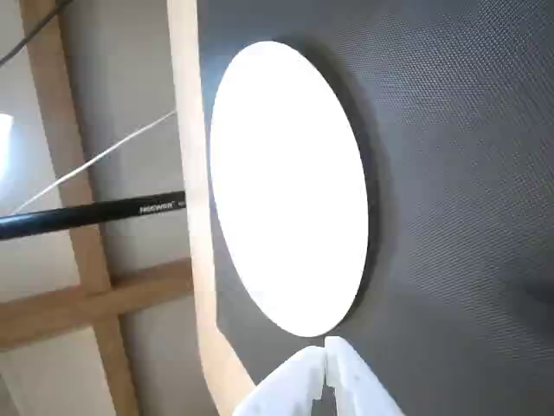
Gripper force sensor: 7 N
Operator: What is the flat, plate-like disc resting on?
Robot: The disc is resting on a dark, textured mat-like surface.
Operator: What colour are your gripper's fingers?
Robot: My gripper's fingers are white.
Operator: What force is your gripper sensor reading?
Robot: 7 N
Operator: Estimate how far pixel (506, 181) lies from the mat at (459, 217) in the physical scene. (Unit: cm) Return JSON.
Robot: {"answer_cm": 2.4}
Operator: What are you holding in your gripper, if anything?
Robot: Nothing that I can see.
